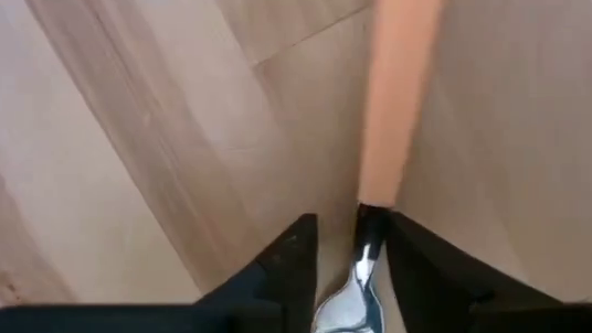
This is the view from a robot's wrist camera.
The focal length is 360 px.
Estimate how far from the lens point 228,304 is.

5.9 cm.

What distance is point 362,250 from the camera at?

10.7 cm.

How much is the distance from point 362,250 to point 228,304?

5.8 cm.

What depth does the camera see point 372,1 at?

9.6 cm.

